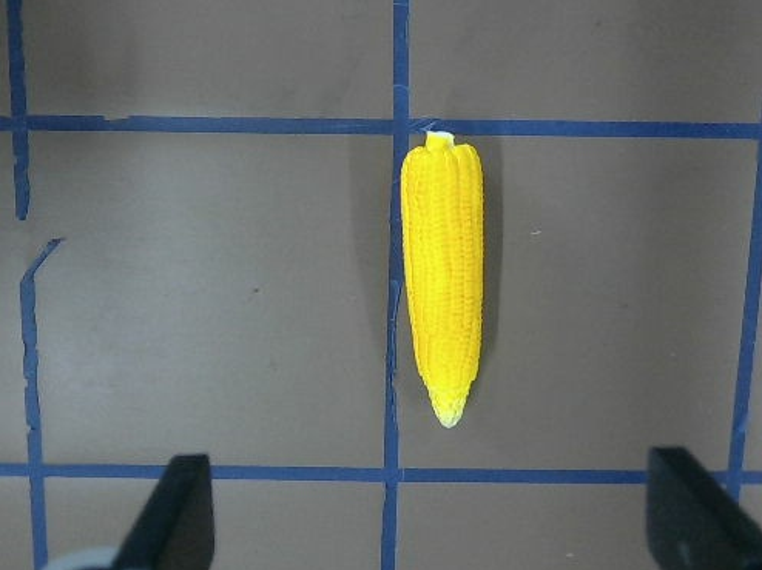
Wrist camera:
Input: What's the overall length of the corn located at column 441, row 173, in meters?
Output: That's around 0.185 m.
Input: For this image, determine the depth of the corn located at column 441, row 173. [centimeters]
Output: The camera is 41.8 cm from the corn located at column 441, row 173.
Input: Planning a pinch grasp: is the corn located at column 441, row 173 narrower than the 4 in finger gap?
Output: yes
